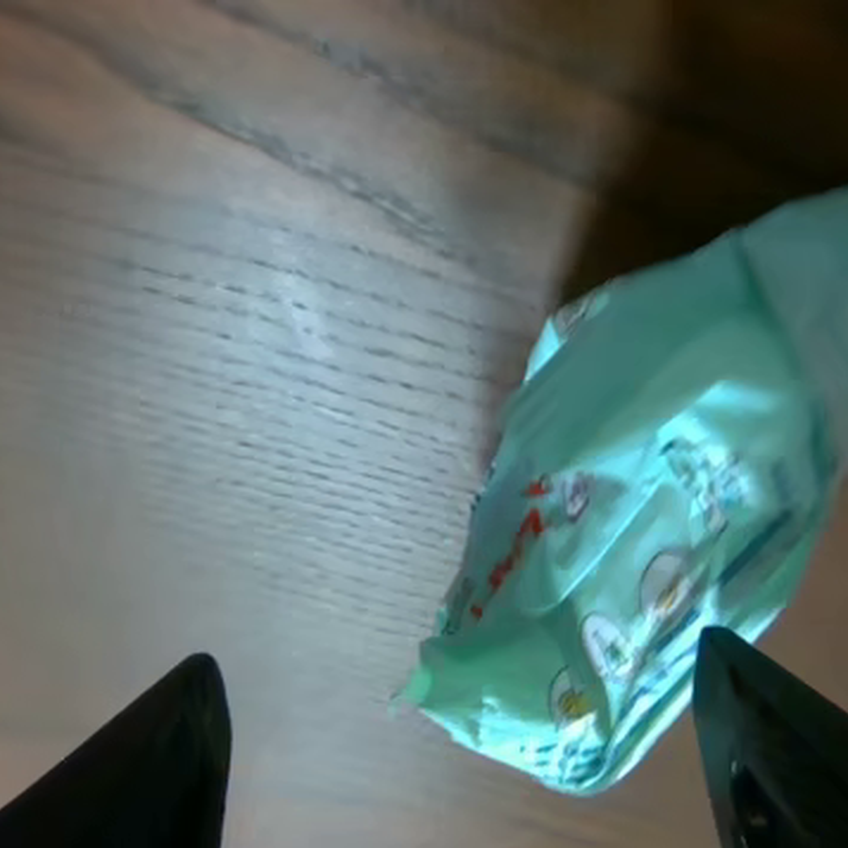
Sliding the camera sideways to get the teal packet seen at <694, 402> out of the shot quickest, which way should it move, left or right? left
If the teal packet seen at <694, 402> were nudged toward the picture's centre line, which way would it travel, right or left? left
